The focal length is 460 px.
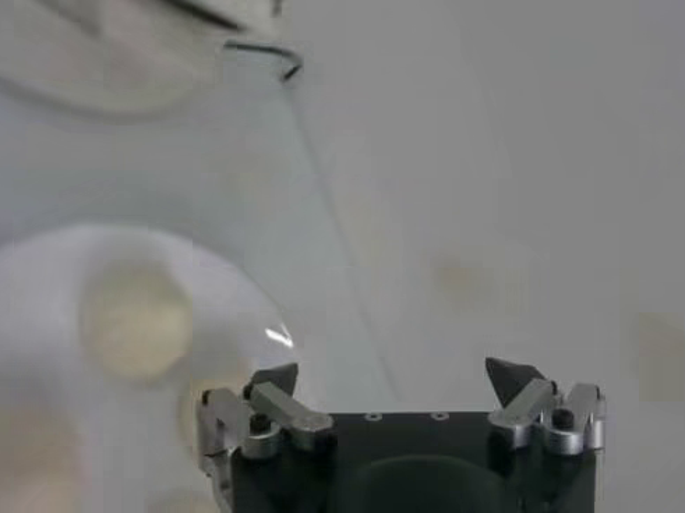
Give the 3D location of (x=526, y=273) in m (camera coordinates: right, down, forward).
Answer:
(0.202, 0.019, 0.491)

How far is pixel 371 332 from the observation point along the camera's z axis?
0.598 meters

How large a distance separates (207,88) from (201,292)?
0.820 ft

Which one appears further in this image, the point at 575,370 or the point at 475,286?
the point at 475,286

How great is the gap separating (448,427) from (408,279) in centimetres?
42.4

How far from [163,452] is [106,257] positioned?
5.85 inches

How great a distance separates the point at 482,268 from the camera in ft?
1.704

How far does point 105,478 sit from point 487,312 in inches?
15.48

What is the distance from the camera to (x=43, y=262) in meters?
0.310

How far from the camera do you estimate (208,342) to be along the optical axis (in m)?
0.401

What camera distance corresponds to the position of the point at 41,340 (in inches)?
12.07

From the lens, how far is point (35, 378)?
0.297 meters

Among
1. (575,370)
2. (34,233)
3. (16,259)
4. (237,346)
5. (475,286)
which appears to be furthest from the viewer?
(475,286)

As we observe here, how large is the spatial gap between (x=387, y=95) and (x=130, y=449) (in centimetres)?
47.2

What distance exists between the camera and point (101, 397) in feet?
1.058

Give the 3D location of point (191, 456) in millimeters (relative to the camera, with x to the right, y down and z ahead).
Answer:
(-115, 153, 356)

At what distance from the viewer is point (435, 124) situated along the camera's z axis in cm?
54.8

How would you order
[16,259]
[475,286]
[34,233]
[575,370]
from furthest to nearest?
[475,286]
[575,370]
[34,233]
[16,259]

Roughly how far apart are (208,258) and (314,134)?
1.024 ft

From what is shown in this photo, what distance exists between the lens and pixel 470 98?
0.524 meters

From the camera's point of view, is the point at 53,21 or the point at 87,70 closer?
the point at 53,21

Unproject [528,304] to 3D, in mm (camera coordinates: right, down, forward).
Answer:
(204, 53, 491)
